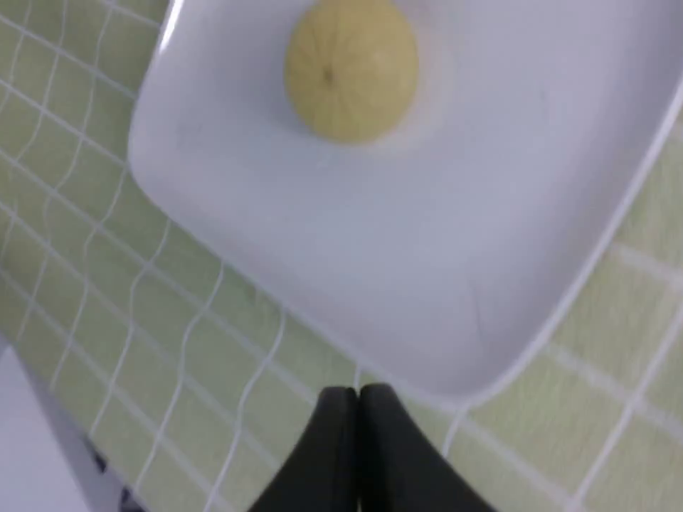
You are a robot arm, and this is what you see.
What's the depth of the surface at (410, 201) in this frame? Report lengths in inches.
11.0 inches
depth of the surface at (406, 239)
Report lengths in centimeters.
28.0 centimeters
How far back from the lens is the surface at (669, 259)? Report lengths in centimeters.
22.7 centimeters
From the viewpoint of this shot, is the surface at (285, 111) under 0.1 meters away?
no
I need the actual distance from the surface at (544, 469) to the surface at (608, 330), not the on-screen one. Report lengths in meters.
0.059 meters
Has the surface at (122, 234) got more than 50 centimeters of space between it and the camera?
no
